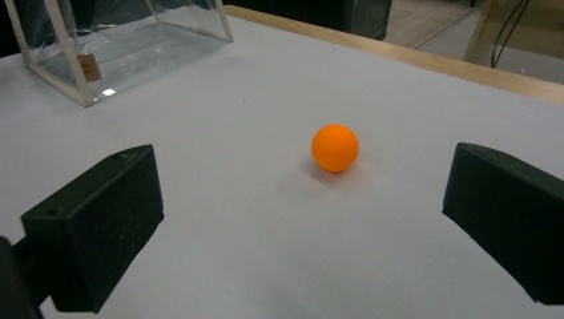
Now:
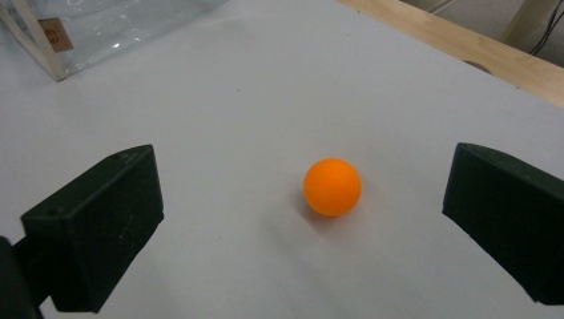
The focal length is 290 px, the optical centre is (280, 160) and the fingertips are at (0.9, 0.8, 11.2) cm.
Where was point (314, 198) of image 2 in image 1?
[322, 154]
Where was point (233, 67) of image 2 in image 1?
[237, 86]
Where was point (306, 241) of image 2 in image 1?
[316, 194]
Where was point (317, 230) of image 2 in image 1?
[326, 185]
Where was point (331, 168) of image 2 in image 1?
[333, 129]
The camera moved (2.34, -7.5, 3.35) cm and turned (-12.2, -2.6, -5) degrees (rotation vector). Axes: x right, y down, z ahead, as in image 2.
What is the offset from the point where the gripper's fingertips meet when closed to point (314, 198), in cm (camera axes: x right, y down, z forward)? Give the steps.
In image 1: (322, 154)
Lens distortion: small
Without the rotation = (322, 154) rotated by (12.2, 2.6, 5) degrees = (340, 95)
Shift in y = 95 - 198 = -103 px
Pixels from centre = 95 - 160 = -65 px
Depth = (focal length * move down - pixels from centre * move ahead) / shift = (290 * (-7.5) - (-65) * 3.35) / (-103) = (-2175 - (-217.75)) / (-103) = -1957.25 / (-103) = 19.0 cm
Right of the camera = (x - centre x) * depth / focal length = (314 - 280) * 19.0 / 290 = 2.2 cm
Down from the camera = (y - centre y) * depth / focal length = (198 - 160) * 19.0 / 290 = 2.5 cm
Offset = (right, down, depth) - fingertips = (2.2, 2.5, 19.0) - (0.9, 0.8, 11.2) = (1.3, 1.7, 7.8) cm
If I closed now, would that point be between the fingertips? no
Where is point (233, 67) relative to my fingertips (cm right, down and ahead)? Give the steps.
In image 1: (237, 86)
Lens distortion: small
Without the rotation = (237, 86) rotated by (12.2, 2.6, 5) degrees = (257, 13)
Shift in y = 13 - 67 = -54 px
Pixels from centre = 13 - 160 = -147 px
Depth = (focal length * move down - pixels from centre * move ahead) / shift = (290 * (-7.5) - (-147) * 3.35) / (-54) = (-2175 - (-492.45)) / (-54) = -1682.55 / (-54) = 31.2 cm
Right of the camera = (x - centre x) * depth / focal length = (233 - 280) * 31.2 / 290 = -5.1 cm
Down from the camera = (y - centre y) * depth / focal length = (67 - 160) * 31.2 / 290 = -10.0 cm
Offset = (right, down, depth) - fingertips = (-5.1, -10.0, 31.2) - (0.9, 0.8, 11.2) = (-6.0, -10.8, 20.0) cm
If I closed now, would that point be between the fingertips? no
